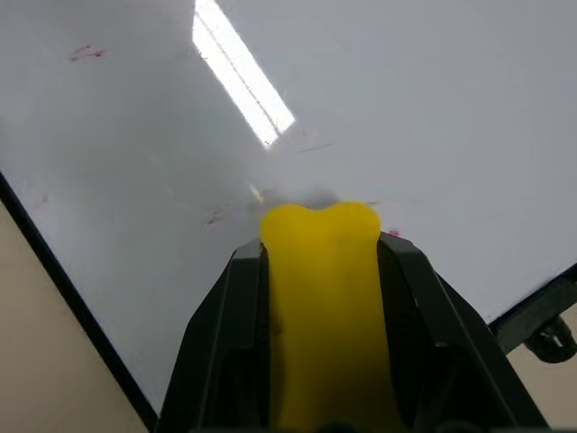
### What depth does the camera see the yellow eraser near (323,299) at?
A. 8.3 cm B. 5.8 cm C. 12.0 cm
A

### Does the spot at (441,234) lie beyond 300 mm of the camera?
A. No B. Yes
A

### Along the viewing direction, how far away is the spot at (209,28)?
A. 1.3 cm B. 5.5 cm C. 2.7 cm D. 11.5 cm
D

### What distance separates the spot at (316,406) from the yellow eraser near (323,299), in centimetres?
2.3 cm

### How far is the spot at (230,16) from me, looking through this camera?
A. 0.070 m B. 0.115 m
B

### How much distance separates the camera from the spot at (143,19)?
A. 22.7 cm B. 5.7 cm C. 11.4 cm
C

